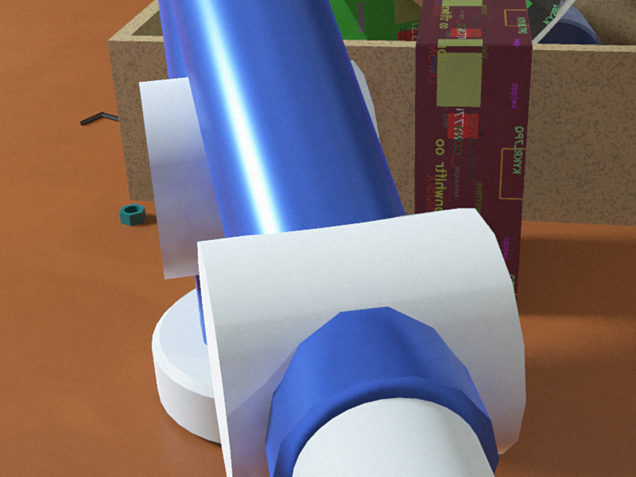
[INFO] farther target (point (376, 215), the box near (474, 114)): the box near (474, 114)
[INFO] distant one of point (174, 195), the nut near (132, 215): the nut near (132, 215)
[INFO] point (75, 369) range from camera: 56.3 cm
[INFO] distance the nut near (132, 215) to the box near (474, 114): 27.4 cm
